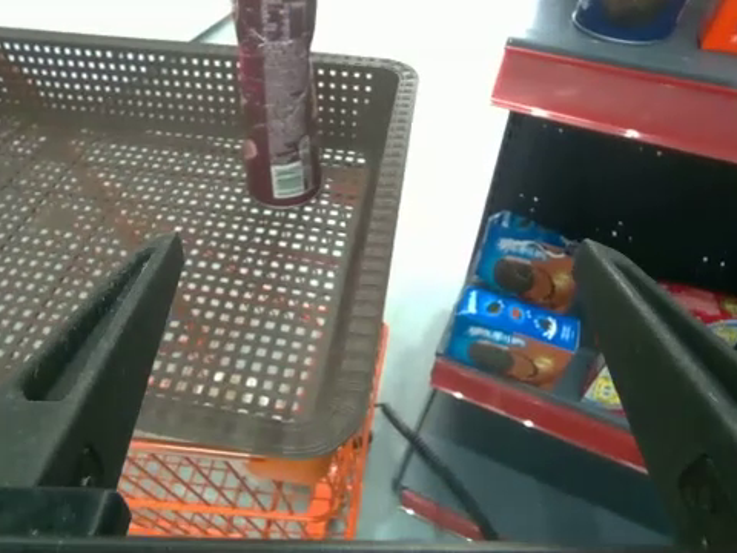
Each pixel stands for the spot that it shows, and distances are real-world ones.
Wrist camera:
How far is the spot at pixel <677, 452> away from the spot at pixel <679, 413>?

0.007 meters

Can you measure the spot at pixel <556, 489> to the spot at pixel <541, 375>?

0.506 meters

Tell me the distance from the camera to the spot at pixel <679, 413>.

0.091 meters

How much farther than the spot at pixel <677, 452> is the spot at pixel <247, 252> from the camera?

0.286 meters

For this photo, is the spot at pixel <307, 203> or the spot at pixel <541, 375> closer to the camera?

the spot at pixel <307, 203>

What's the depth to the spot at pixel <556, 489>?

0.994 meters

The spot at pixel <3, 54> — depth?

0.458 meters

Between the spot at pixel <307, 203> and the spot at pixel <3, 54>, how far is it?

0.339 meters

